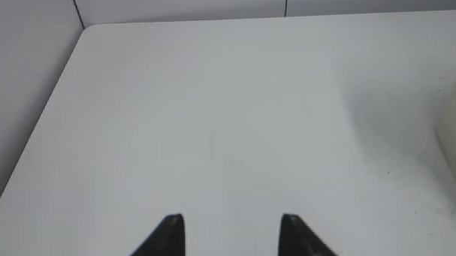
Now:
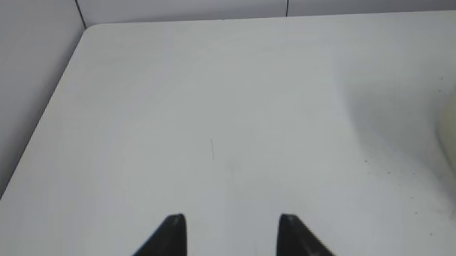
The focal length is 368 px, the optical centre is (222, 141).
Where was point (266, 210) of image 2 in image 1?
[265, 210]
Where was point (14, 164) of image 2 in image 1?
[13, 165]
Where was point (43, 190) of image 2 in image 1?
[42, 190]
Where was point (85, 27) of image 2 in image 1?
[83, 27]
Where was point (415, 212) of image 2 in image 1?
[415, 212]
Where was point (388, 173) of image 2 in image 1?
[388, 172]
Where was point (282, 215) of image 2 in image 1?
[284, 215]
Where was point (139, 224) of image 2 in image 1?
[138, 224]
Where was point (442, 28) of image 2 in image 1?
[441, 28]
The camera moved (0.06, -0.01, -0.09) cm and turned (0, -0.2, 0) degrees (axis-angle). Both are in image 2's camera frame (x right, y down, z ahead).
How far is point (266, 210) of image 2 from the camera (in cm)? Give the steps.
Same point in image 1: (265, 210)
Lens distortion: small
Corrected for the turn = (265, 210) rotated by (0, 0.2, 0) degrees = (266, 210)
Disparity in x = 266 − 266 = 0 px, too small to triangulate
Estimated depth ≈ 41.1 cm
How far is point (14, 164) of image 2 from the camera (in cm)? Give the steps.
Same point in image 1: (13, 165)
Lens distortion: small
Corrected for the turn = (13, 165) rotated by (0, 0.2, 0) degrees = (15, 165)
Disparity in x = 15 − 14 = 1 px, too small to triangulate
Estimated depth ≈ 50.7 cm
